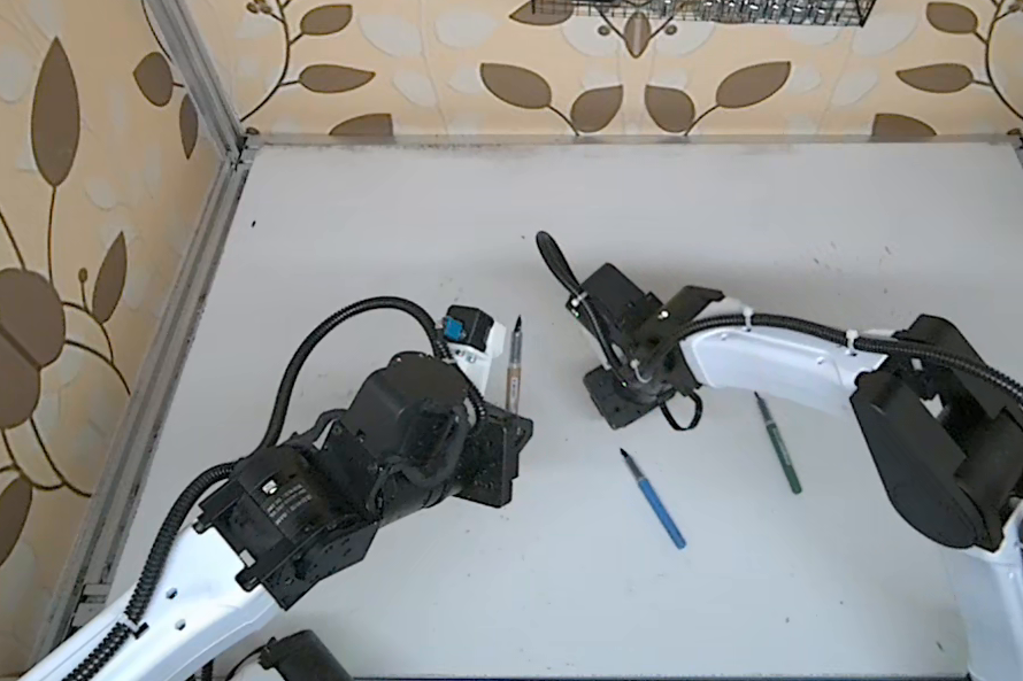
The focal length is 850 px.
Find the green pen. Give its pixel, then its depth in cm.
(797, 487), 89.9 cm
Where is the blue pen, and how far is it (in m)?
(655, 501), 0.885 m
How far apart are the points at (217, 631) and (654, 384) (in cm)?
37.0
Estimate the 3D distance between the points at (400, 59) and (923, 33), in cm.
69.7
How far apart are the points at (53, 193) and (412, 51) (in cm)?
45.9
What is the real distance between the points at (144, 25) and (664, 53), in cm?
66.7
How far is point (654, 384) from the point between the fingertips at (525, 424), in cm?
12.1
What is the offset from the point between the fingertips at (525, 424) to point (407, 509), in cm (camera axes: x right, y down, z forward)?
-7.0, 2.0, -16.4
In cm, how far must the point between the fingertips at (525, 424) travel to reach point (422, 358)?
20.0
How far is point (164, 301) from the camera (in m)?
1.11
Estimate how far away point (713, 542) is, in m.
0.86
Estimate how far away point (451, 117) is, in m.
1.23
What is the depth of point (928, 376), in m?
0.58
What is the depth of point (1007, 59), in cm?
114.5
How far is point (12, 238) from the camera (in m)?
0.81
